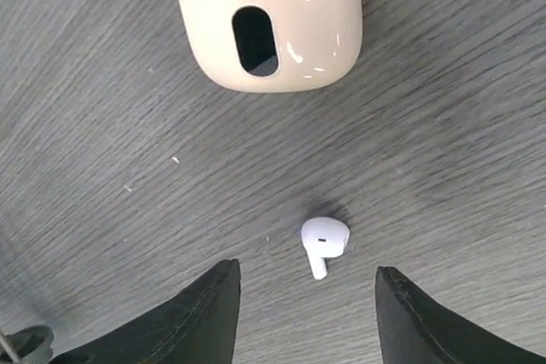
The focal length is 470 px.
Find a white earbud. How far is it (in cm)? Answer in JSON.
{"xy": [325, 236], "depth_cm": 17.2}
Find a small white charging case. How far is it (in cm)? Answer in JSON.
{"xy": [269, 1], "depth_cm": 12.1}
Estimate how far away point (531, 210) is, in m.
0.151
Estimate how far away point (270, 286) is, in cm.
21.2
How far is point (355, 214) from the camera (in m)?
0.175
